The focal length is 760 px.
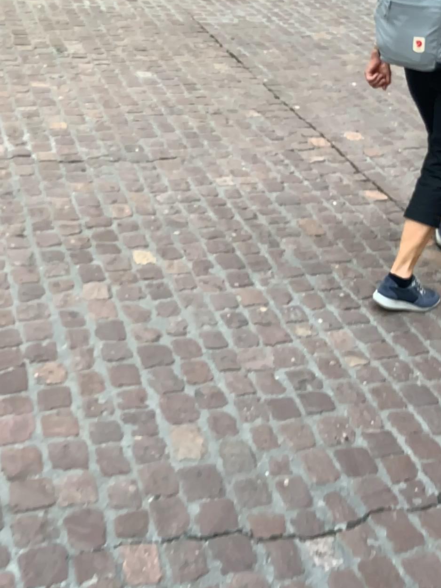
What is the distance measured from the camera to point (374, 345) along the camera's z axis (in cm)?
243

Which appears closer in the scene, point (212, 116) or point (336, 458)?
point (336, 458)

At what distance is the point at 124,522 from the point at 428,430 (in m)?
0.89

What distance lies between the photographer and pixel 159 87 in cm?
410

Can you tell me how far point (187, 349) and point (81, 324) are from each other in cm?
34

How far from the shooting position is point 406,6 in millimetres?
2157

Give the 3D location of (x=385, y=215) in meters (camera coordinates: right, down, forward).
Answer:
(0.69, -0.33, 3.17)

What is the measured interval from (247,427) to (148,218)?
1.13 metres

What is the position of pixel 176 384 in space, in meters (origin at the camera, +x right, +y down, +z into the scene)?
(-0.12, 0.26, 2.17)

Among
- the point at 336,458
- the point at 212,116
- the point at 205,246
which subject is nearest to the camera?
the point at 336,458

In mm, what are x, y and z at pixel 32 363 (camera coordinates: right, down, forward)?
(-542, 200, 2169)

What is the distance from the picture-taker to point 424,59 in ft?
7.38

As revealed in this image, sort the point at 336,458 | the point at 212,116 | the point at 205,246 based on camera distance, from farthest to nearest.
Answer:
the point at 212,116, the point at 205,246, the point at 336,458

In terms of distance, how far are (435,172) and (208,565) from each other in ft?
4.75

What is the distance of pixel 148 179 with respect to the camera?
3198 mm

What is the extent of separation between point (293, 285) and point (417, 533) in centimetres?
102

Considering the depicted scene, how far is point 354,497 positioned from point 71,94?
108 inches

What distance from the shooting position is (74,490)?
71.5 inches

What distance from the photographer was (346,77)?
456 centimetres

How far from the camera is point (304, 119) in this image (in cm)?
394

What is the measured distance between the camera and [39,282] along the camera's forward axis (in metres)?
2.49
